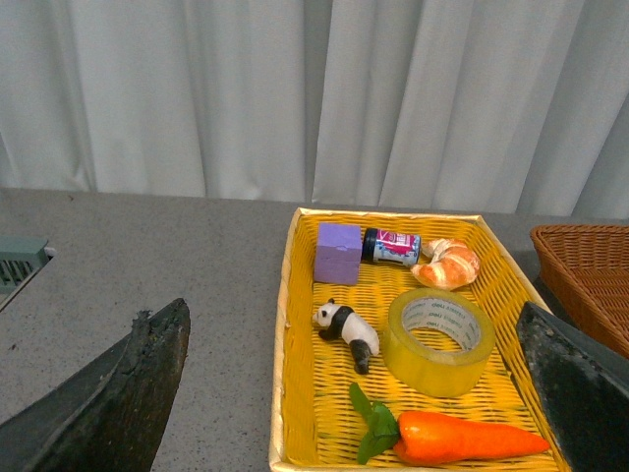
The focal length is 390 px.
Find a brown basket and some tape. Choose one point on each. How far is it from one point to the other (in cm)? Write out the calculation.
Brown basket: at (584, 258), depth ≈ 58.7 cm
Tape: at (446, 374), depth ≈ 37.3 cm
Difference in the image plane ≈ 29.9 cm
Depth difference = 58.7 - 37.3 = 21.4 cm
Total distance = sqrt(difference in the image plane^2 + depth difference^2) = sqrt(29.9^2 + 21.4^2) = 36.8 cm
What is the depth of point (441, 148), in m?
0.671
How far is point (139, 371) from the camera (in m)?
0.074
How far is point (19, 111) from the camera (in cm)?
64.4
